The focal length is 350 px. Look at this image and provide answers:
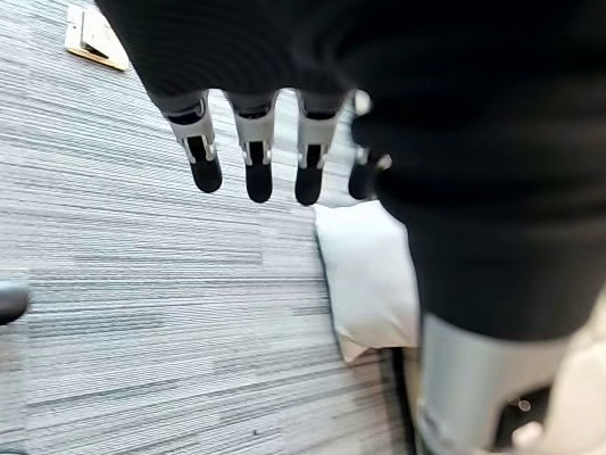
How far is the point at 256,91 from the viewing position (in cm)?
9.0

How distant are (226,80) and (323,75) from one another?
2.3cm

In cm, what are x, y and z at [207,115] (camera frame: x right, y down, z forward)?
(-3.5, -4.1, 13.5)

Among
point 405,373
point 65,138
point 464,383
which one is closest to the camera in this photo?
point 464,383

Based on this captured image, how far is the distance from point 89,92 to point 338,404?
0.869 meters

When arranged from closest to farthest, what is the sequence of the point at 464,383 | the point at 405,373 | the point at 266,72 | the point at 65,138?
1. the point at 464,383
2. the point at 266,72
3. the point at 65,138
4. the point at 405,373

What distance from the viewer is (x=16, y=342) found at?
53.3 cm

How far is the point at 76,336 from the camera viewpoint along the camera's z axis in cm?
58.0

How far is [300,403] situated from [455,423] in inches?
32.49

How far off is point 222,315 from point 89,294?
0.808 ft

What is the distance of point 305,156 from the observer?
5.92 inches

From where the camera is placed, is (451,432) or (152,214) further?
(152,214)

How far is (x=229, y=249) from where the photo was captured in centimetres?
79.1

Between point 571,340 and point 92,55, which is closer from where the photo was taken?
point 571,340

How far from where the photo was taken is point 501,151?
0.050 meters

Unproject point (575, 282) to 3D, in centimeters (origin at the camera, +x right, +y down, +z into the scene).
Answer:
(4.3, 0.9, 5.5)

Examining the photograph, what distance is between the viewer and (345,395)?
34.78 inches

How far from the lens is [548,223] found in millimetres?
52

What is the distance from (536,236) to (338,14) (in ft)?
0.142

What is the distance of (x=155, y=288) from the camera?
675mm

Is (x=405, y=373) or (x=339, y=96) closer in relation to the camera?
(x=339, y=96)

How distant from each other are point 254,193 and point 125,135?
2.122 feet

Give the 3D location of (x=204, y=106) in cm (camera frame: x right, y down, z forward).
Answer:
(-3.2, -3.9, 11.9)
